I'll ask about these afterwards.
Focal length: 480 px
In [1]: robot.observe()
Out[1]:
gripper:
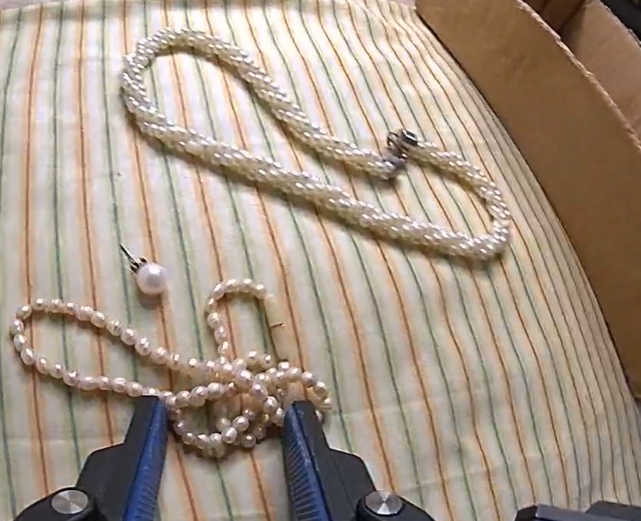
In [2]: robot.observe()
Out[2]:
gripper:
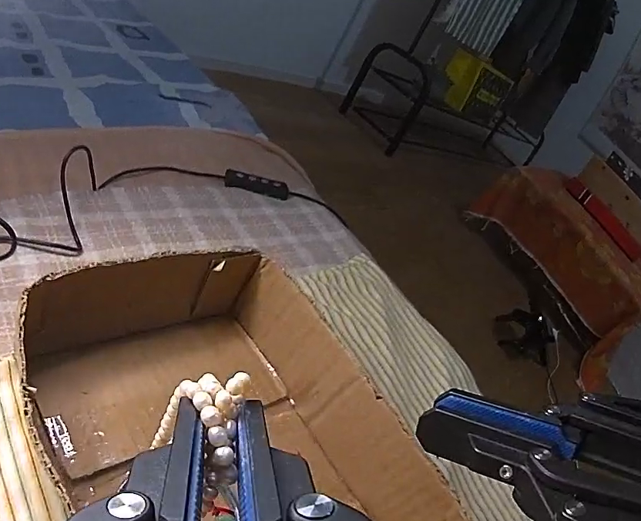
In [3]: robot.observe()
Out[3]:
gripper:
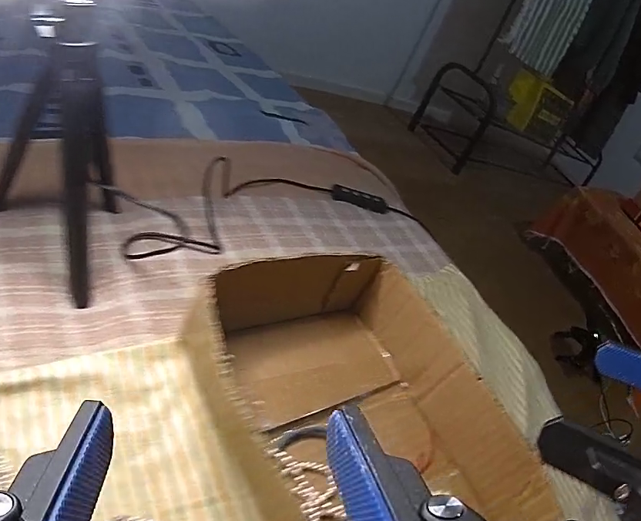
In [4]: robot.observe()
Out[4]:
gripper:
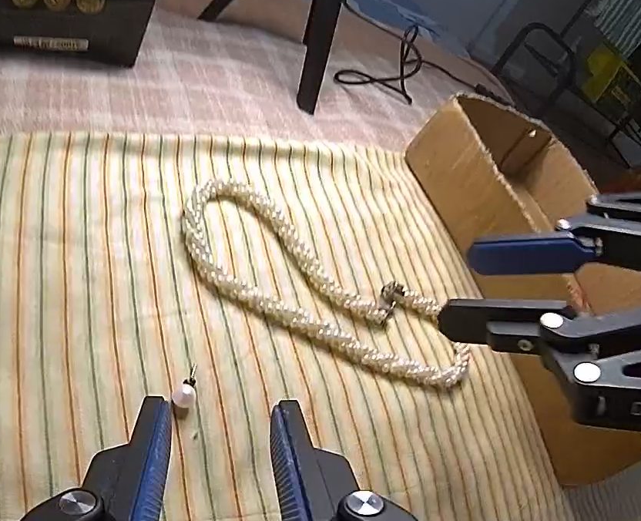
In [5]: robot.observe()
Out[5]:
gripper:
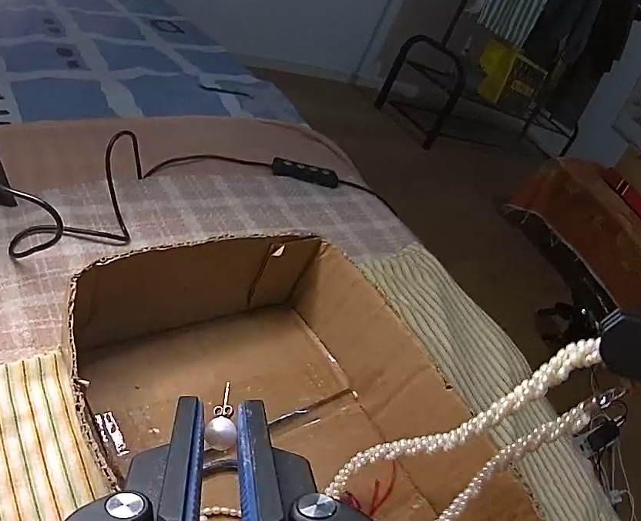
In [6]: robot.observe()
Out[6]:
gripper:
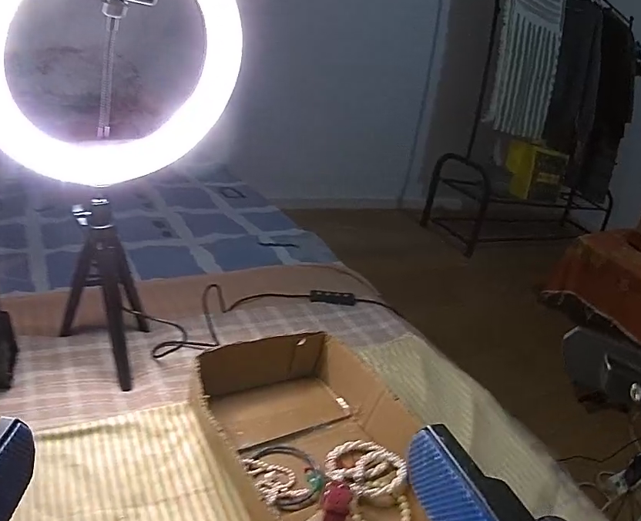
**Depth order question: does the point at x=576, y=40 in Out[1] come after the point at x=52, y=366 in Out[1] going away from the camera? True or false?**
True.

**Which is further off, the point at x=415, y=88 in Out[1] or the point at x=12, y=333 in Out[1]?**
The point at x=415, y=88 in Out[1].

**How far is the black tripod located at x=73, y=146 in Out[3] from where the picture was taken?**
Roughly 26.2 cm.

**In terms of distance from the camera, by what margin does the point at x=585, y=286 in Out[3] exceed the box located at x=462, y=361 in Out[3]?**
Roughly 120.9 cm.

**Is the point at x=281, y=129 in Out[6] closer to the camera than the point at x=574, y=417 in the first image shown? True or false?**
False.

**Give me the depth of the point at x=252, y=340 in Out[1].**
Roughly 13.1 cm.

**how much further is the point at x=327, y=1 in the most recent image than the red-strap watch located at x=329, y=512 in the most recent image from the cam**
Roughly 147.0 cm.

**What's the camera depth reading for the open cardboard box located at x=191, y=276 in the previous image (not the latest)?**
Roughly 25.4 cm.

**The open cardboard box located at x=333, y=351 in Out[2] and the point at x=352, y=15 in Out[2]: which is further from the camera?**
The point at x=352, y=15 in Out[2].

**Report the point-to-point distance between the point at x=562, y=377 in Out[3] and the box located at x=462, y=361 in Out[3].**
Roughly 102.4 cm.

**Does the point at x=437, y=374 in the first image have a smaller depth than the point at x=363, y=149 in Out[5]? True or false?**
True.

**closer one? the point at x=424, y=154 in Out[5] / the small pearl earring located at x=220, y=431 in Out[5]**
The small pearl earring located at x=220, y=431 in Out[5].

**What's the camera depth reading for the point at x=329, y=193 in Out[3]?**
Roughly 55.7 cm.

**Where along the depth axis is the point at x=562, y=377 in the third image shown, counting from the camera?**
Roughly 115.1 cm.

